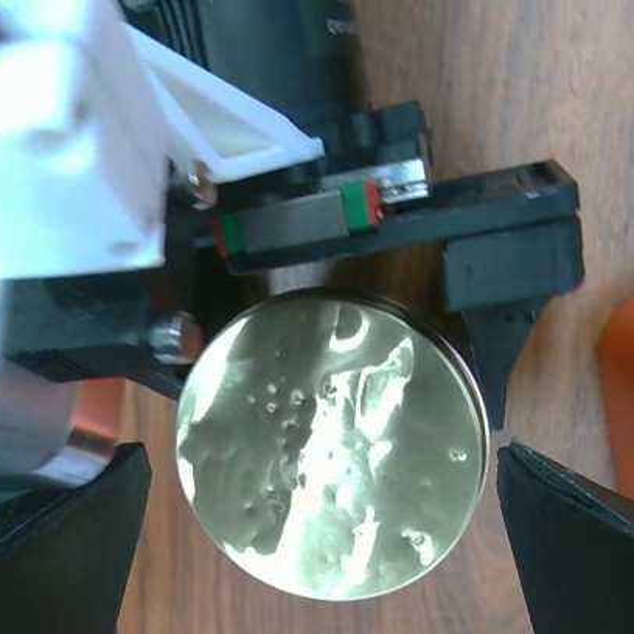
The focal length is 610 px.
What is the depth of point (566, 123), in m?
0.191
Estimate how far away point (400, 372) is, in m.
0.148
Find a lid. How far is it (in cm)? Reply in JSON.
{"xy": [336, 443], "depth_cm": 15.5}
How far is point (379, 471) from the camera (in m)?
0.154
